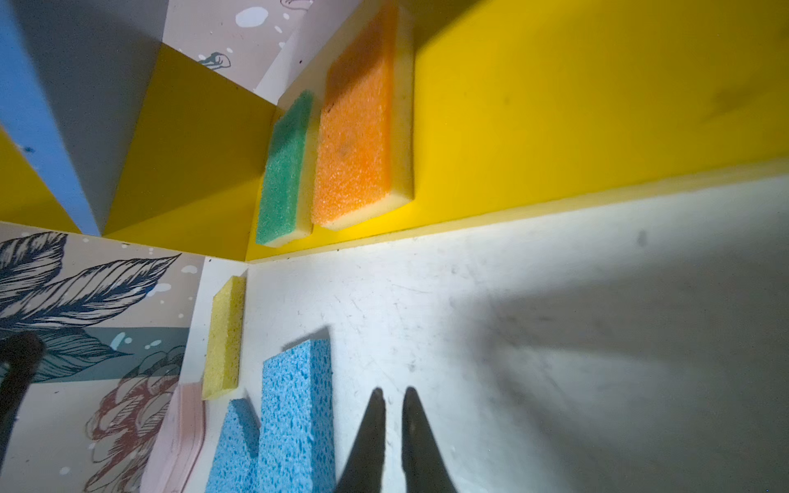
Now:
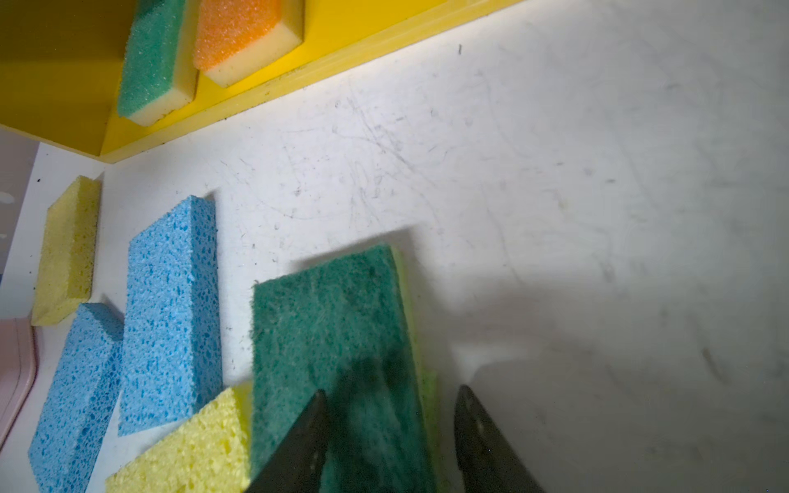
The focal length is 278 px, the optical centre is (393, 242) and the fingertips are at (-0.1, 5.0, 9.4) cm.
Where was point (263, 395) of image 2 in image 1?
out of view
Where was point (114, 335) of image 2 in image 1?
[251, 448]
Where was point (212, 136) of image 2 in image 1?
[326, 264]
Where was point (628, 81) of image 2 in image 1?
out of view
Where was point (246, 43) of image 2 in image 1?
[356, 208]
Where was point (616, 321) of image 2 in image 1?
out of view
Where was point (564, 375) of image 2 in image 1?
out of view
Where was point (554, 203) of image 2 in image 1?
out of view
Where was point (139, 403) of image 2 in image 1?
out of view
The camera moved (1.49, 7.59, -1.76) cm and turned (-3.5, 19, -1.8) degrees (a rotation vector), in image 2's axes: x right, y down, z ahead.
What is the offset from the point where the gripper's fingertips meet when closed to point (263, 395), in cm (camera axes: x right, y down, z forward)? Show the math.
In image 1: out of view, so can't triangulate
Depth by eye ≈ 10.7 cm
Right of the camera ≈ -5.0 cm
Down from the camera ≈ 5.5 cm
From the fingertips = (right, down, depth) - fingertips = (-5.0, 5.5, 10.7) - (-0.1, 5.0, 9.4) = (-4.9, 0.5, 1.3) cm
Between the fingers? maybe
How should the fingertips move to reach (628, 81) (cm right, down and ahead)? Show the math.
In image 1: out of view, so can't triangulate
Depth by eye ≈ 9.3 cm
Right of the camera ≈ 7.9 cm
Down from the camera ≈ -5.1 cm
From the fingertips = (right, down, depth) - fingertips = (7.9, -5.1, 9.3) - (-0.1, 5.0, 9.4) = (8.0, -10.1, -0.1) cm
Between the fingers? no
